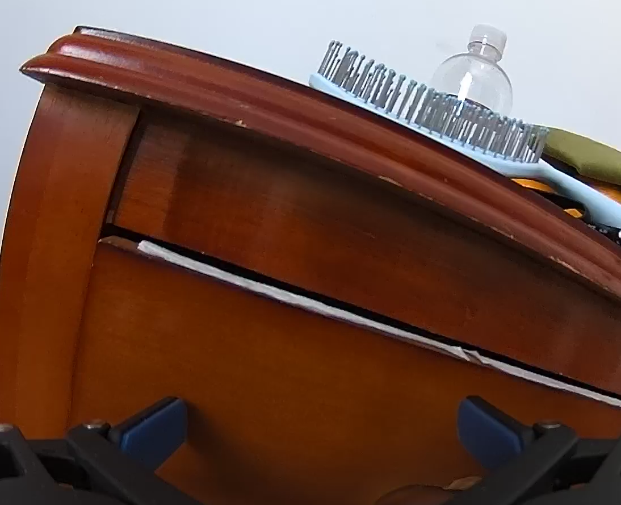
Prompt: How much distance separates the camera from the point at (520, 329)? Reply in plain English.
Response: 15.3 centimetres from the camera.

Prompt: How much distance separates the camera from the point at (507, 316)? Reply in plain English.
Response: 15.1 centimetres from the camera.

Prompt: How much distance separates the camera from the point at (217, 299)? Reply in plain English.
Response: 13.1 centimetres from the camera.

